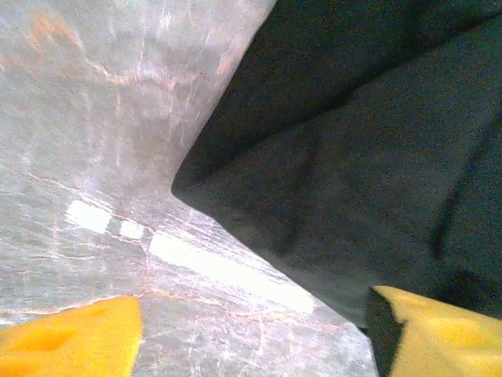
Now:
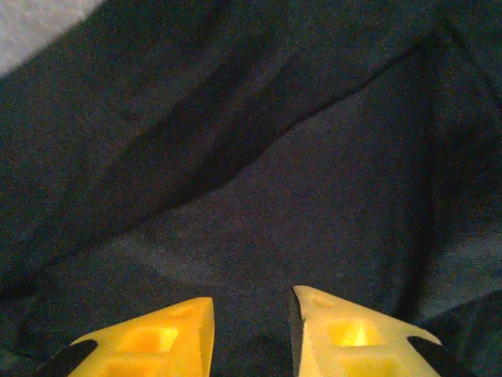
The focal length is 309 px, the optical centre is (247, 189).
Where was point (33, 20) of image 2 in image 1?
[53, 75]
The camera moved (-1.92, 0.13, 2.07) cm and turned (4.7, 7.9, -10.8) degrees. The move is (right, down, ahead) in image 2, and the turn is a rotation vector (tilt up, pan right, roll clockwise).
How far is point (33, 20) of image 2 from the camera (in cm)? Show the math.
Same point in image 1: (53, 75)
Lens distortion: small
Without the rotation = (53, 75) rotated by (-4.7, -7.9, 10.8) degrees = (21, 53)
Disparity in y = 53 - 20 = 33 px
Pixels from centre = 53 - 189 = -136 px
Depth = (focal length * move down - pixels from centre * move ahead) / disparity = (309 * 0.13 - (-136) * 2.07) / 33 = (40.17 - (-281.52)) / 33 = 321.69 / 33 = 9.7 cm
